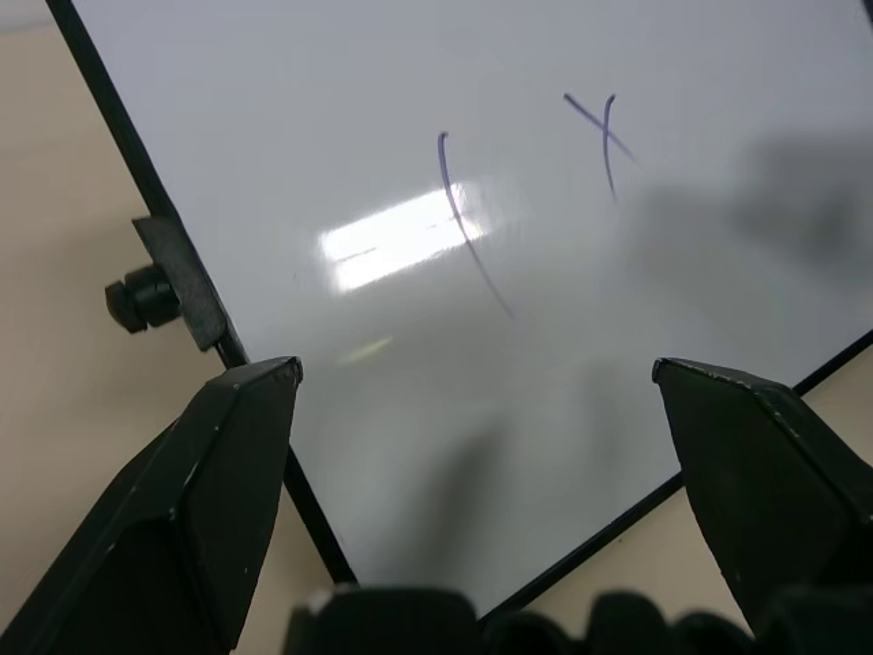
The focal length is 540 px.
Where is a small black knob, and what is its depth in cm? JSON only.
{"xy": [143, 300], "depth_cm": 9.5}
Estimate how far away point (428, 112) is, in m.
0.156
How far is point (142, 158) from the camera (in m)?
0.127
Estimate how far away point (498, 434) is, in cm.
14.8
